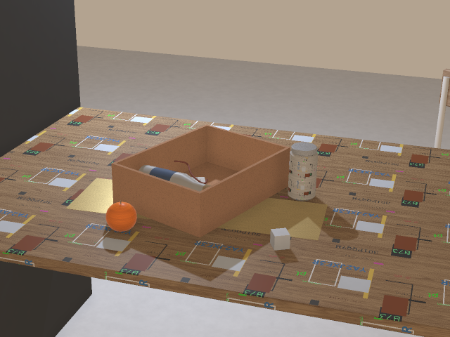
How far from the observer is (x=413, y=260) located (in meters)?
1.768

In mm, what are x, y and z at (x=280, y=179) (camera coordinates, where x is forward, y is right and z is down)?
(2107, 157, 31)

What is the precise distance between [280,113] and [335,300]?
377.6cm

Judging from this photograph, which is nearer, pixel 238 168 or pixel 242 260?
pixel 242 260

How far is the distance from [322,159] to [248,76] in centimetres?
391.1

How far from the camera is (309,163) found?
6.607ft

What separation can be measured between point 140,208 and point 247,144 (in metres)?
0.403

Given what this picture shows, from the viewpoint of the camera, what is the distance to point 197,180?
2059 millimetres

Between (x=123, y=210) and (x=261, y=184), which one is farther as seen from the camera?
(x=261, y=184)

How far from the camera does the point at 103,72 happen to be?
6.219m

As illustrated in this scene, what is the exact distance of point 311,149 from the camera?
2.015 metres

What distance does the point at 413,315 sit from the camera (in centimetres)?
155.7

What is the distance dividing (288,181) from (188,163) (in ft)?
1.083

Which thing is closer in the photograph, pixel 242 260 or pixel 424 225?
pixel 242 260

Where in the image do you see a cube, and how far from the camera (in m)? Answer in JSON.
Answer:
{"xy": [280, 239], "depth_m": 1.794}

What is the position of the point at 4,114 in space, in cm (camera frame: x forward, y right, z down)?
(231.3, -67.8, -16.5)

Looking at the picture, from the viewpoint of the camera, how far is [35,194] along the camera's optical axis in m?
2.077

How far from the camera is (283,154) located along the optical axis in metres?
2.084
